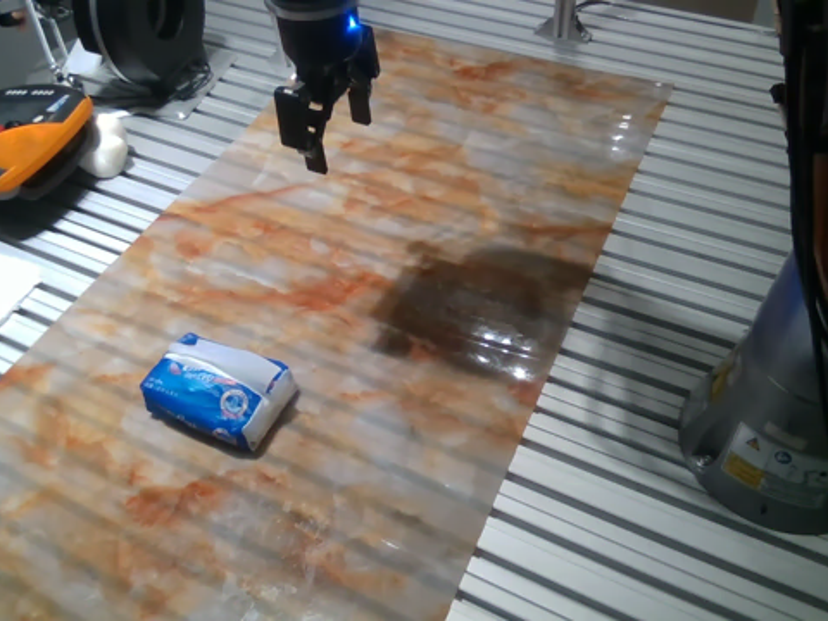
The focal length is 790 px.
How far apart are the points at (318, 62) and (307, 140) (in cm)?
7.3
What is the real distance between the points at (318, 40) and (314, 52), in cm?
1.3
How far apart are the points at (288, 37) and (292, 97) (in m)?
0.053
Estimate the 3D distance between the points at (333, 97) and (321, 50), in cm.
5.7
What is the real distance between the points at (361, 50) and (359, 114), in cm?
7.0
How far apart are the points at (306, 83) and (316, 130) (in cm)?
4.6
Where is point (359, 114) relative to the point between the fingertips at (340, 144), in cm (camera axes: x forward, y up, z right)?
1.8, 3.5, 1.8
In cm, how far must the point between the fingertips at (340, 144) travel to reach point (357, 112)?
4.4
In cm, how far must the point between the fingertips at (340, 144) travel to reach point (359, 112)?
4.4
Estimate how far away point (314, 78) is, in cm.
73.8
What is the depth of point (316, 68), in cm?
73.9
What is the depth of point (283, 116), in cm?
74.0
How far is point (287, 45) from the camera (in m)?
0.728
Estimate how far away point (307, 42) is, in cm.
71.0
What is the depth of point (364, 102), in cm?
84.0
